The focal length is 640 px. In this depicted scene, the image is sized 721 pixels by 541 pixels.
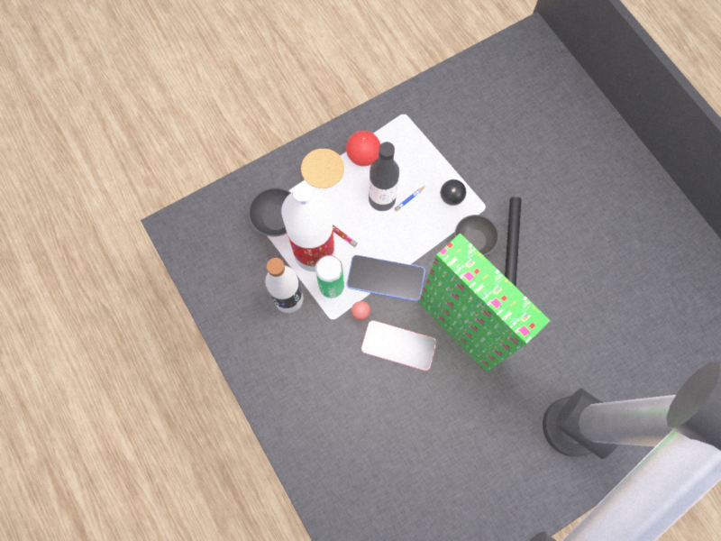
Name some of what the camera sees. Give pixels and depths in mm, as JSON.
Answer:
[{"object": "bottle", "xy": [283, 286], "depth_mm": 1171}, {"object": "ball", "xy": [452, 192], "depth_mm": 1346}, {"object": "can", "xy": [330, 276], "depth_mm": 1208}, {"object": "phone", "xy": [398, 345], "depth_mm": 1299}]

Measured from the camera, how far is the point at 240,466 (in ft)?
6.421

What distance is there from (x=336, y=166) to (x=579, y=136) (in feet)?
1.821

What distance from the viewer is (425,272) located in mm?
1353

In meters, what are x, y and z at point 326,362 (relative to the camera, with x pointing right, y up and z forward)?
(-0.068, -0.185, 1.297)

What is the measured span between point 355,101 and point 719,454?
188.8 centimetres

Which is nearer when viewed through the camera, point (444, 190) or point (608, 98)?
point (444, 190)

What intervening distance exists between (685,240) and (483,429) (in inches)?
23.79

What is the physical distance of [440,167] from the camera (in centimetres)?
142.2

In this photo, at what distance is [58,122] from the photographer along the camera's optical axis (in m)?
2.296

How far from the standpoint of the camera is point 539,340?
4.305 feet

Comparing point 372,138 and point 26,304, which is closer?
point 372,138

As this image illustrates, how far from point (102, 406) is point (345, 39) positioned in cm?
154.9

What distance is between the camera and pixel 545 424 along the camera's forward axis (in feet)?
4.058

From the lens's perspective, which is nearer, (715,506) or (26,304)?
(715,506)

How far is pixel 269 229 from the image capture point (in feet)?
4.499

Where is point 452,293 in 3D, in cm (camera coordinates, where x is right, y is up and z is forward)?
(15.9, -4.0, 110.2)

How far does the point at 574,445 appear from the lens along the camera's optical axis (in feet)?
3.996
